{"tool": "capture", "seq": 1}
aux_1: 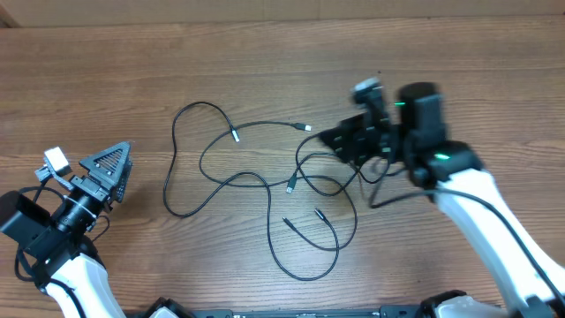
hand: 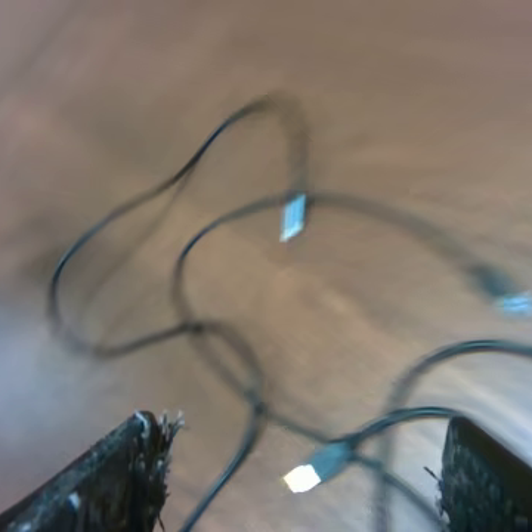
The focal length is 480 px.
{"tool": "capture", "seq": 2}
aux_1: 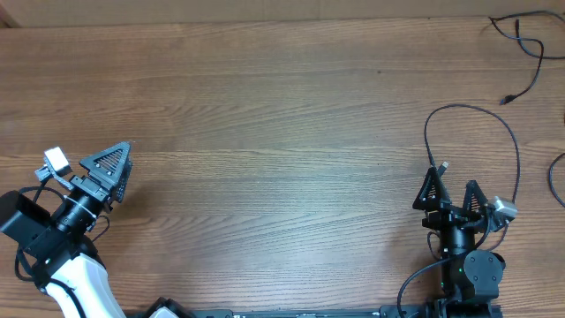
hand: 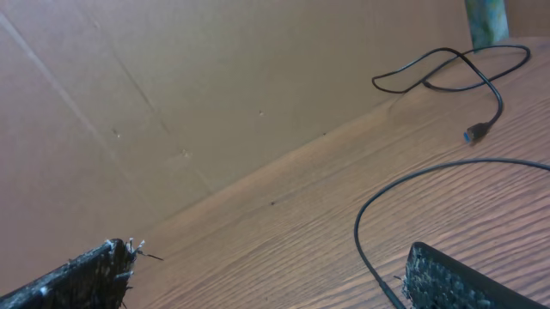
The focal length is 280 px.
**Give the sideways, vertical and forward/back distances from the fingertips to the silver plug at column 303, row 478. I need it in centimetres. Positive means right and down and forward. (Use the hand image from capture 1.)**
-1, 17, 14

